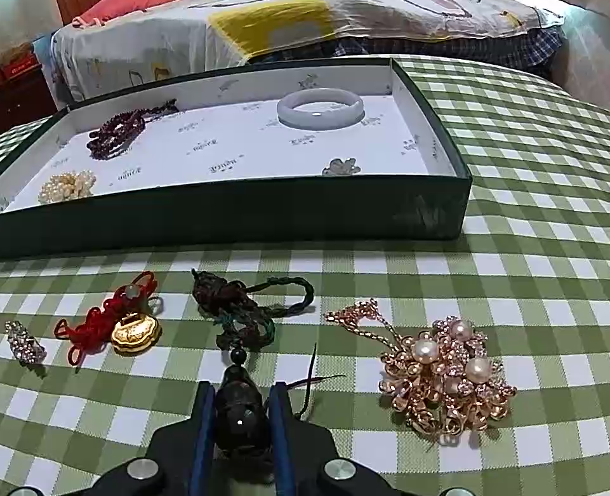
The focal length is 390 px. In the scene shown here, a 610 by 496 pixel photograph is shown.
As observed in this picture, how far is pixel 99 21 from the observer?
154.7cm

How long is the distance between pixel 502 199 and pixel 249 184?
0.476ft

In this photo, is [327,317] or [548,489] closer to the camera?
[548,489]

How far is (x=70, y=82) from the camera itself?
5.248 ft

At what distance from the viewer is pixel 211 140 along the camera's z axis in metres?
0.283

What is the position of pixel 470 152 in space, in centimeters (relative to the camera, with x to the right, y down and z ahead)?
(11.6, -6.8, 25.0)

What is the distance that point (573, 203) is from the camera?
205 mm

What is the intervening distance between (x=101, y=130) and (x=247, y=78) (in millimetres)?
142

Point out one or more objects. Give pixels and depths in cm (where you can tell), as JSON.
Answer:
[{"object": "gold lock", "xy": [117, 321], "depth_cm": 14.9}, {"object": "dark green cord necklace", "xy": [238, 302]}, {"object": "pearl brooch", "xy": [447, 378], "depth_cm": 11.7}]

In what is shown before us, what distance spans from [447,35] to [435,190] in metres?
0.839

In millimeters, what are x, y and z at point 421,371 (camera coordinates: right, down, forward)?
(40, 39, 121)

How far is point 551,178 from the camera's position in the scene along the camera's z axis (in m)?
0.225

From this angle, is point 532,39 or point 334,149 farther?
point 532,39

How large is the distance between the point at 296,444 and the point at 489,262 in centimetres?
13.1

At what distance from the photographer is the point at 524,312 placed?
0.481 ft

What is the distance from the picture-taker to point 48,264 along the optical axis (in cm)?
19.3

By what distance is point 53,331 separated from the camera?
154mm

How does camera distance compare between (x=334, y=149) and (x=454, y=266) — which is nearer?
(x=454, y=266)
